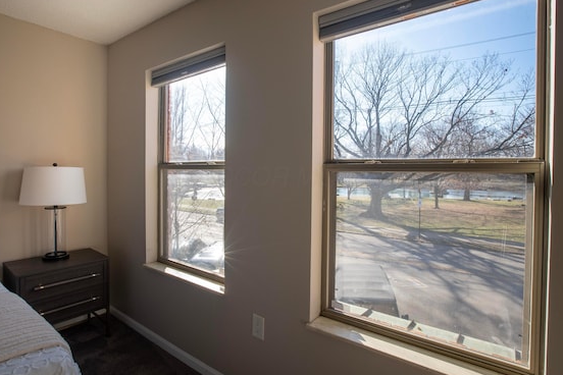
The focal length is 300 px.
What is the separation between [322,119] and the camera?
5.12ft

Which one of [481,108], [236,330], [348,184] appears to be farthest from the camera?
[236,330]

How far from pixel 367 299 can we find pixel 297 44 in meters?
1.34

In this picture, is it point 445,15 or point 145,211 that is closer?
point 445,15

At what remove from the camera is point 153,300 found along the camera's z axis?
7.92 ft

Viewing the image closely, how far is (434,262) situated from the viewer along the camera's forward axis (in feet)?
4.34

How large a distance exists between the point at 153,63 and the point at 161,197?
1.07m

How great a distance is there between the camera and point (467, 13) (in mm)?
1225

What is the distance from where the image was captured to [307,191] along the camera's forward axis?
1.52 metres

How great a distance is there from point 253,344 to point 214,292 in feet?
1.30

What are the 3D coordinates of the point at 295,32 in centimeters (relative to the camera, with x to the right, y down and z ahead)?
(7, -81, 152)

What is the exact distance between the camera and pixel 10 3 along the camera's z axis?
2.04 metres

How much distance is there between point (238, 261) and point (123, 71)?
200 cm

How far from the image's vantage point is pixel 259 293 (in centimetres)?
173

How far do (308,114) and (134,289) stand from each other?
2.17 metres

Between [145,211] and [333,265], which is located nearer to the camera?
[333,265]

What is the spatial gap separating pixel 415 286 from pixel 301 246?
0.56 metres

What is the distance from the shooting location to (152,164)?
2463mm

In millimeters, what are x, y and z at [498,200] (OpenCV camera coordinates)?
(862, 50, 1192)

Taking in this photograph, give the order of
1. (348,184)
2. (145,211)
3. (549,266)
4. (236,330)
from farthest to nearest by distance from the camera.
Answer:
(145,211) > (236,330) > (348,184) > (549,266)

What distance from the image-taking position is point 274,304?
166 cm

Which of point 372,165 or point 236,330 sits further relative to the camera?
point 236,330

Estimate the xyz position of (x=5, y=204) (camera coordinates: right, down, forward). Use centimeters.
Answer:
(-214, 13, 234)
